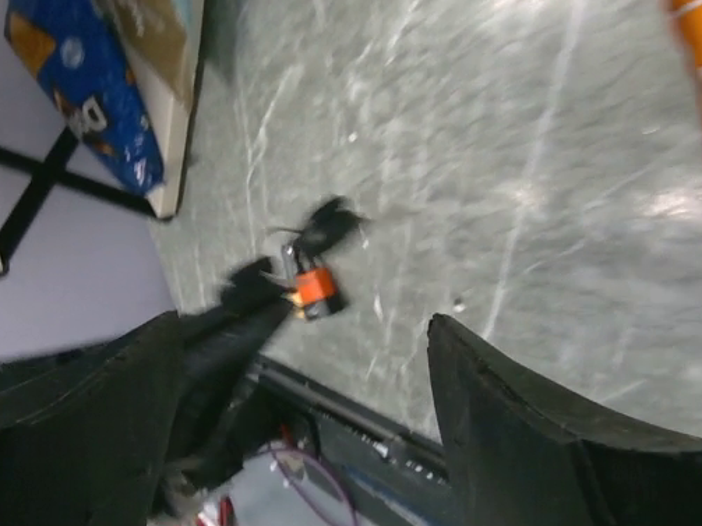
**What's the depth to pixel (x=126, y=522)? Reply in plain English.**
The estimated depth of pixel (x=126, y=522) from the camera is 10.4 cm.

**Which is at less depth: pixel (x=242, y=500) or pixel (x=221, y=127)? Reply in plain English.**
In this photo, of pixel (x=242, y=500) and pixel (x=221, y=127), the one closer to the camera is pixel (x=221, y=127).

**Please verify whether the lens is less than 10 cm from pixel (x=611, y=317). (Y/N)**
N

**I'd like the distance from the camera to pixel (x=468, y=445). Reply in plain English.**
In this image, the depth of pixel (x=468, y=445) is roughly 10.8 cm.

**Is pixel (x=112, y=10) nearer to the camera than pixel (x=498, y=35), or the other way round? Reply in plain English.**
Of pixel (x=498, y=35) and pixel (x=112, y=10), nearest the camera position is pixel (x=498, y=35).

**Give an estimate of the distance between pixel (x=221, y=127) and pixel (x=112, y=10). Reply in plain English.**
Taking depth into account, pixel (x=221, y=127) and pixel (x=112, y=10) are 14.3 cm apart.

